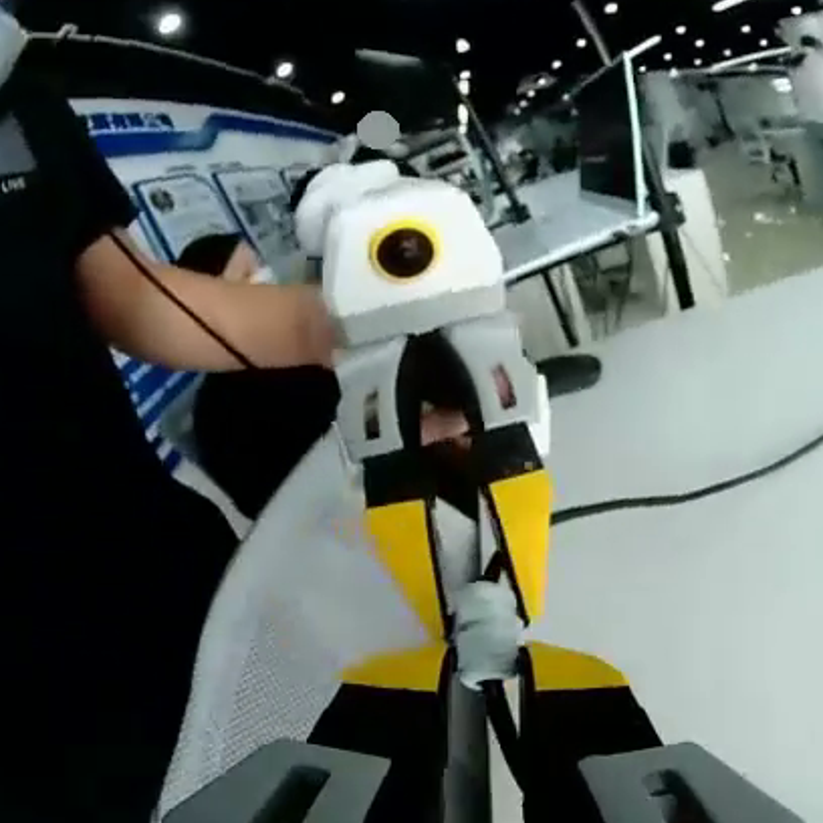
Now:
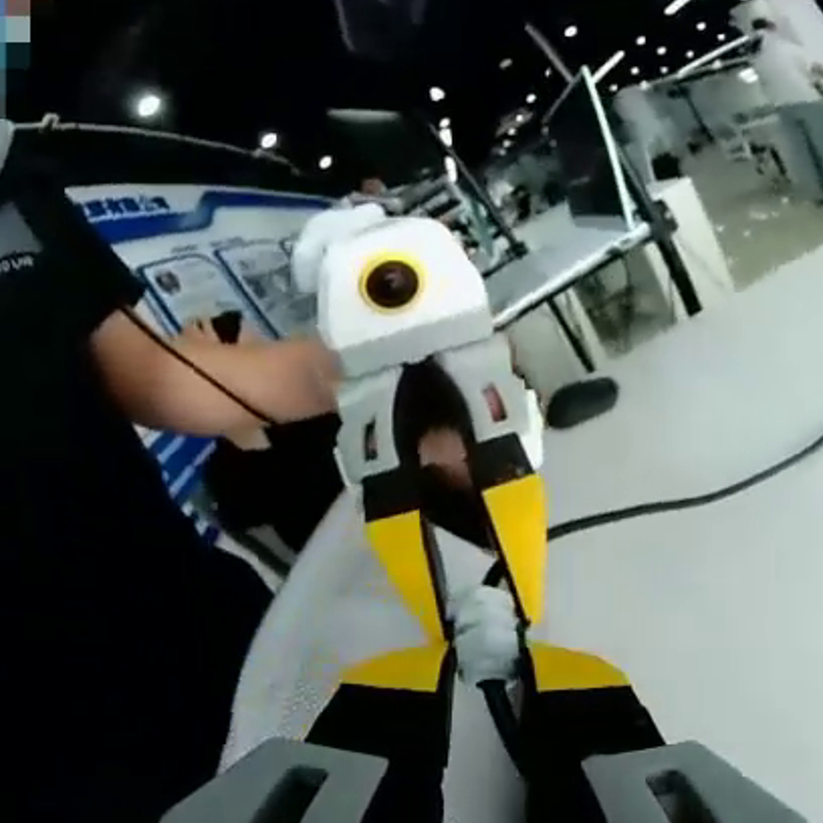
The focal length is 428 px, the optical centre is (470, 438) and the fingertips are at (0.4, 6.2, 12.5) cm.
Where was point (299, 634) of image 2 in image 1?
[269, 590]
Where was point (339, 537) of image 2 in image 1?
[314, 485]
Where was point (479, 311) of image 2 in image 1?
[492, 289]
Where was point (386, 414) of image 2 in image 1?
[388, 388]
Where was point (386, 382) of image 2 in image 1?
[389, 353]
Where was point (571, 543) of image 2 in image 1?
[560, 534]
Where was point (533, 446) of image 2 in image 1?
[541, 437]
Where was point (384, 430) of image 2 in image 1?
[386, 406]
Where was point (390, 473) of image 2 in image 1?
[392, 454]
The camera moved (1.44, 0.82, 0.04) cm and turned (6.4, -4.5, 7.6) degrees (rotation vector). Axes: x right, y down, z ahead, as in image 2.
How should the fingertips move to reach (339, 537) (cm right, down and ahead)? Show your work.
In image 1: (314, 485)
Lens distortion: small
Without the rotation = (314, 485) rotated by (-6.4, 4.5, -7.6) degrees = (359, 550)
Shift in x = 359 - 339 = 20 px
Pixels from centre = 359 - 470 = -111 px
Depth = (focal length · move right - pixels from centre · move ahead) / shift = (428 · 1.44 - (-111) · 0.04) / 20 = (616.32 - (-4.44)) / 20 = 620.76 / 20 = 31.0 cm
Right of the camera ≈ -10.0 cm
Down from the camera ≈ 7.5 cm
Offset = (right, down, depth) - fingertips = (-10.0, 7.5, 31.0) - (0.4, 6.2, 12.5) = (-10.4, 1.3, 18.5) cm
Between the fingers? no
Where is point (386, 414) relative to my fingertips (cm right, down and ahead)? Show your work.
In image 1: (388, 388)
Lens distortion: small
Without the rotation = (388, 388) rotated by (-6.4, 4.5, -7.6) degrees = (420, 445)
Shift in x = 420 - 386 = 34 px
Pixels from centre = 420 - 470 = -50 px
Depth = (focal length · move right - pixels from centre · move ahead) / shift = (428 · 1.44 - (-50) · 0.04) / 34 = (616.32 - (-2)) / 34 = 618.32 / 34 = 18.2 cm
Right of the camera = (x - centre x) · depth / focal length = (386 - 470) · 18.2 / 428 = -3.6 cm
Down from the camera = (y - centre y) · depth / focal length = (414 - 438) · 18.2 / 428 = -1.0 cm
Offset = (right, down, depth) - fingertips = (-3.6, -1.0, 18.2) - (0.4, 6.2, 12.5) = (-4.0, -7.2, 5.7) cm
Between the fingers? no
